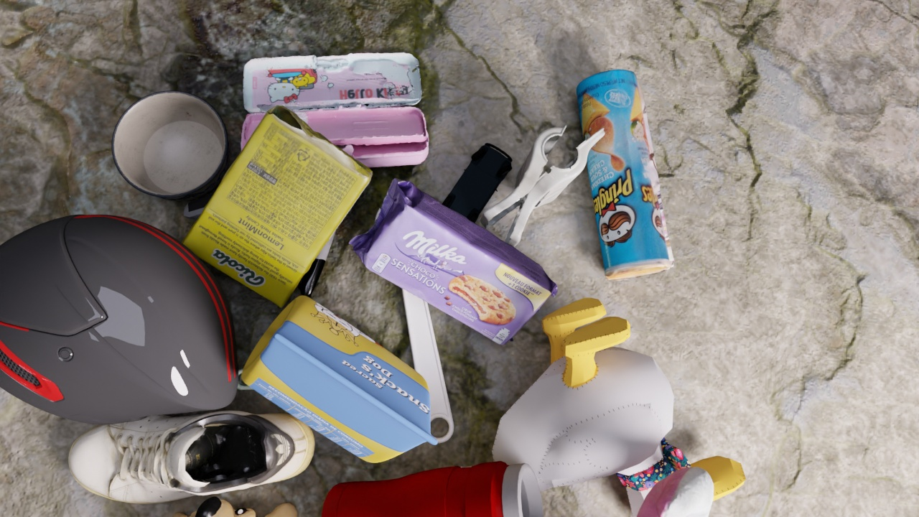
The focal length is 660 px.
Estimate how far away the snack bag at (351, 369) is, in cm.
60.0
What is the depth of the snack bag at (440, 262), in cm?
68.7
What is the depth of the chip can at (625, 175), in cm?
74.6
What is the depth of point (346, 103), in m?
0.72
